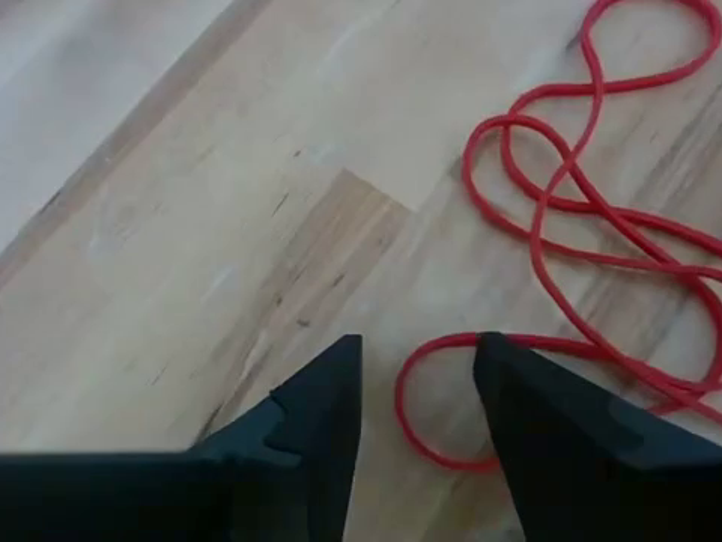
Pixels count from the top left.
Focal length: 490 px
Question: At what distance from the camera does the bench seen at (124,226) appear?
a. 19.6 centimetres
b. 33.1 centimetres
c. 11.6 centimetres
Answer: c.

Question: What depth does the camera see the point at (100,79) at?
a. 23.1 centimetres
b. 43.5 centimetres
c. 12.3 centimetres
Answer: c.

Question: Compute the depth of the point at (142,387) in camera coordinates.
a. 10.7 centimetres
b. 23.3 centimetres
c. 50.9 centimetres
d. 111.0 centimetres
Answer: a.

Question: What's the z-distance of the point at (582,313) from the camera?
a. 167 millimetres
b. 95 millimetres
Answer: b.

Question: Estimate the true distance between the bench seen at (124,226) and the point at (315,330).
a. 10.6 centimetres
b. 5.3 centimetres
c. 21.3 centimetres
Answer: b.

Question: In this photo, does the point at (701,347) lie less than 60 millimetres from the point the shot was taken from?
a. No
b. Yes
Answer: a.

